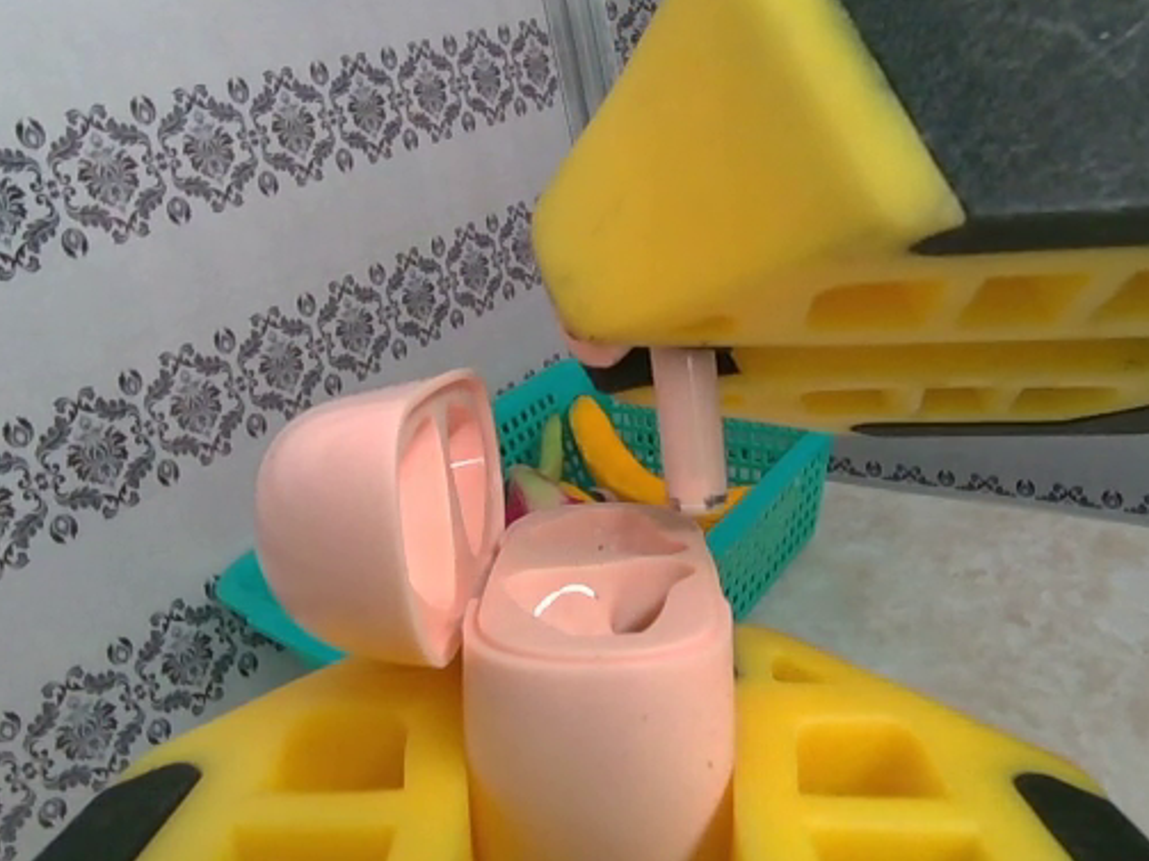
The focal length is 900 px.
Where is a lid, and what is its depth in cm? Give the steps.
Position in the image: (378, 512)
Opposite edges: (380, 391), (380, 658)
Span in the image = 658 - 391 = 267 px
Physical span ≈ 2.1 cm
Depth = focal length · physical span / span in the image = 900 · 2.1 / 267 = 7.1 cm
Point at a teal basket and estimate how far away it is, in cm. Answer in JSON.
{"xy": [775, 544], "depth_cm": 55.6}
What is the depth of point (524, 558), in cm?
7.8
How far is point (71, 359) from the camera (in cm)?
45.8
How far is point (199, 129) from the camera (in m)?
0.508
